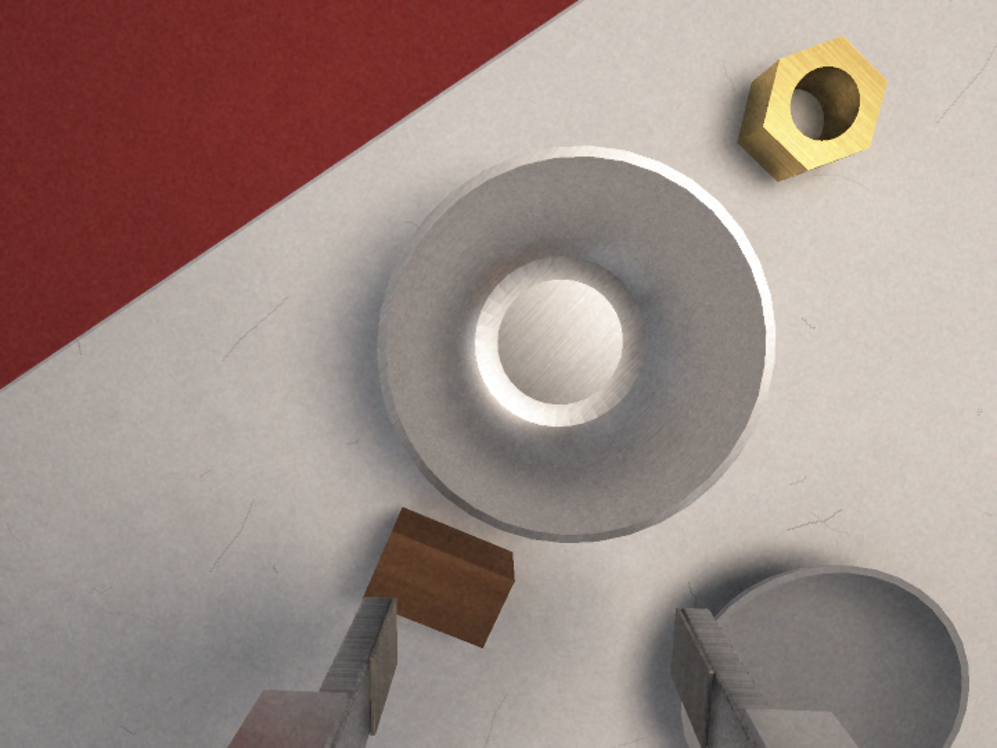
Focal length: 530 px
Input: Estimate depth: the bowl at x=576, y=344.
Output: roughly 212mm
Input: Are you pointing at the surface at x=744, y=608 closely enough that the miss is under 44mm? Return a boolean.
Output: false
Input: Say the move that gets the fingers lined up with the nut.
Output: 111mm right, 177mm up
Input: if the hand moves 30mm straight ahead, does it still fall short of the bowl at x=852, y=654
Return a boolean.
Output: true
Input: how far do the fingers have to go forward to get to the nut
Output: roughly 57mm
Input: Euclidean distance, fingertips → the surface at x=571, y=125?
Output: roughly 182mm
